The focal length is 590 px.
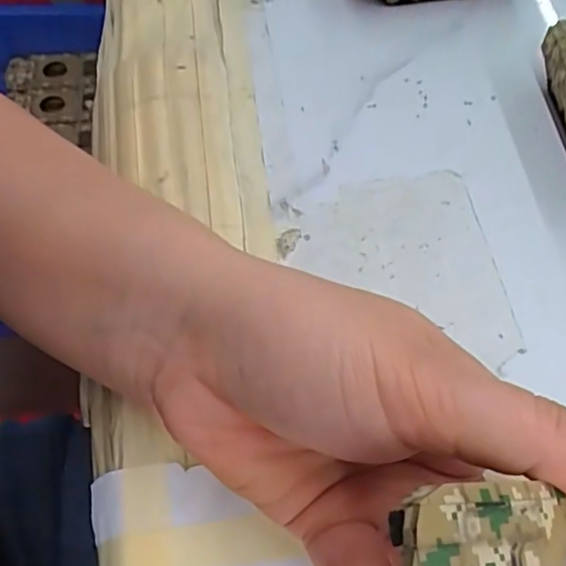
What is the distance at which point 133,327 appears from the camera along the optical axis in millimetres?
165

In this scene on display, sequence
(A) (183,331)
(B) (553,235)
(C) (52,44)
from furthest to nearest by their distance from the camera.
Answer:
1. (C) (52,44)
2. (B) (553,235)
3. (A) (183,331)

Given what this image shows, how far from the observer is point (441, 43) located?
309mm

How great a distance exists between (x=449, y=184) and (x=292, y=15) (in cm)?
12.9

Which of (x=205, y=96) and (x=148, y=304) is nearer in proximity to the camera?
(x=148, y=304)

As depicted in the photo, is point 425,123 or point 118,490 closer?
point 118,490

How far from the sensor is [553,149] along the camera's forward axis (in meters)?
0.270

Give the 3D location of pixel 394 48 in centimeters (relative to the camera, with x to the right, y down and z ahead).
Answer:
(5.6, -11.4, 30.6)

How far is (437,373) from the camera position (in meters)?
0.128

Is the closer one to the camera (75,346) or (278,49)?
(75,346)

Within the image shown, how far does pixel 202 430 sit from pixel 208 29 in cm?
22.5

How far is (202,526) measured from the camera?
0.186m

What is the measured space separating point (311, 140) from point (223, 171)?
4.5cm

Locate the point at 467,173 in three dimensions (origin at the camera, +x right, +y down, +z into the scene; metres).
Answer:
(0.082, -0.048, 0.264)

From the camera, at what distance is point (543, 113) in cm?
28.1

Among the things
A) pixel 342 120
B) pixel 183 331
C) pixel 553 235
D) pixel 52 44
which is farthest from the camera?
pixel 52 44

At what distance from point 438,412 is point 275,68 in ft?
0.724

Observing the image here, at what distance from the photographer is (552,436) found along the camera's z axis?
11.7 cm

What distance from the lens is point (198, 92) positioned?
28.3 cm

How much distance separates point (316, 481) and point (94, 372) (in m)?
0.079

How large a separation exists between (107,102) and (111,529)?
19.7 cm

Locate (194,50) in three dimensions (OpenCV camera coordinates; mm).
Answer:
(-40, -107, 297)

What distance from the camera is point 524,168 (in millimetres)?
265
